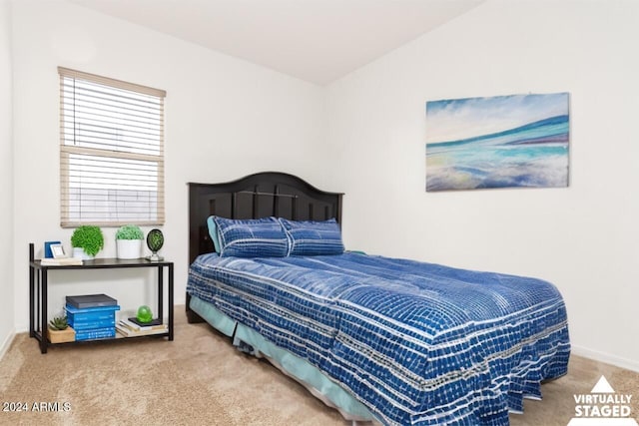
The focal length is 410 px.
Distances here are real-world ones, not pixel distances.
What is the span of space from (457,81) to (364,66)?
1196 millimetres

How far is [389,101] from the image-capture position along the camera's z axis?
4039mm

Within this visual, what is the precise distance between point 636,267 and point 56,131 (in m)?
4.00

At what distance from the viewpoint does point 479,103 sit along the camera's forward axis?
10.6 feet

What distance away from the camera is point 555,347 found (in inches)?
80.4

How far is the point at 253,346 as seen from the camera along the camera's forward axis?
2.50 m

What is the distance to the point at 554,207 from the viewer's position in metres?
2.84

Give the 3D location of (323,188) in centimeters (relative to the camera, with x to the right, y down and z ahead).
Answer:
(5, -29, 475)

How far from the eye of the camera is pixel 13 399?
6.25 feet

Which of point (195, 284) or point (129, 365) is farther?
point (195, 284)

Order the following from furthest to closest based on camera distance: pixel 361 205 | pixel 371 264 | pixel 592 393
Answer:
1. pixel 361 205
2. pixel 371 264
3. pixel 592 393

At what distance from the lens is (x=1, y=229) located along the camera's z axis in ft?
8.36

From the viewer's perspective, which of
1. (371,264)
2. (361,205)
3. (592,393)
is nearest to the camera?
(592,393)

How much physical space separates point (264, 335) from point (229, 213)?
176cm

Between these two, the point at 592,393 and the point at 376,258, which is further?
the point at 376,258

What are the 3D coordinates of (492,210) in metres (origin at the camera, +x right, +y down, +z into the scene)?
(1.33, -0.02, 3.17)

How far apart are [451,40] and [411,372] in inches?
117

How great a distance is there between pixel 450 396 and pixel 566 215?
1.95 m

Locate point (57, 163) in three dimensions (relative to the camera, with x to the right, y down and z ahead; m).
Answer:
(-1.94, -0.37, 3.07)

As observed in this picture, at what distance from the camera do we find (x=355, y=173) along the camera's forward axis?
174 inches

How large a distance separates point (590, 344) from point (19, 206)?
3983 millimetres

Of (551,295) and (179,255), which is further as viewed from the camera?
(179,255)

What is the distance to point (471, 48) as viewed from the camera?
3.31 m
